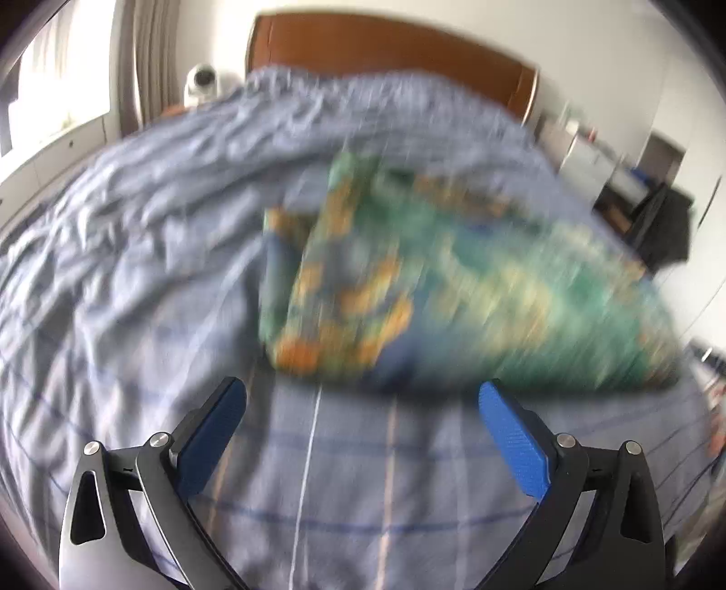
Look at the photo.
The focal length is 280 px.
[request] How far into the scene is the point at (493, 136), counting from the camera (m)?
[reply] around 1.057 m
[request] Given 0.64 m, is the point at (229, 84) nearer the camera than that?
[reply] nope
